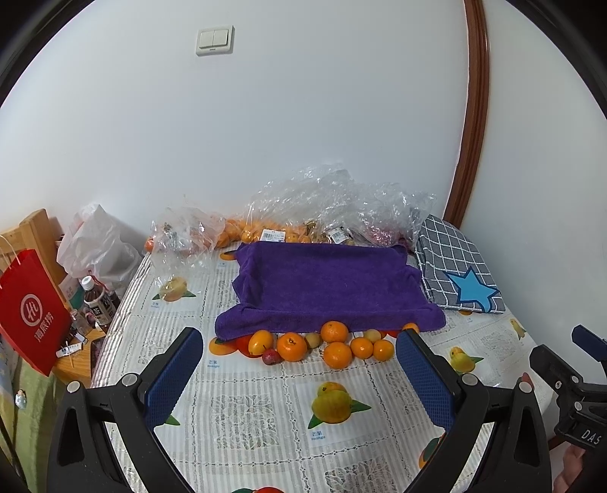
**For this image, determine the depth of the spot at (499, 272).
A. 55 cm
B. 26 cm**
A. 55 cm

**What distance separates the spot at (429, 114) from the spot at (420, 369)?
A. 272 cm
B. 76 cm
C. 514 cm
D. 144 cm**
B. 76 cm

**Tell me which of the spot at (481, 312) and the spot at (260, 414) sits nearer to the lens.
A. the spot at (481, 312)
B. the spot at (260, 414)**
B. the spot at (260, 414)

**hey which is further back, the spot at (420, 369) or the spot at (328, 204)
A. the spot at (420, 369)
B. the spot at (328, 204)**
B. the spot at (328, 204)

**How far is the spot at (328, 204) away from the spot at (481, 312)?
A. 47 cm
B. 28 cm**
A. 47 cm

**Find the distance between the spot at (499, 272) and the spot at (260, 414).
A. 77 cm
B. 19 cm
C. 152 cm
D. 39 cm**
A. 77 cm

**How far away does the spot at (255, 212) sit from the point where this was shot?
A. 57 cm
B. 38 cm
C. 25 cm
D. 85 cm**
A. 57 cm

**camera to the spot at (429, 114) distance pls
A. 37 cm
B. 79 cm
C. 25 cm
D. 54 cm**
D. 54 cm

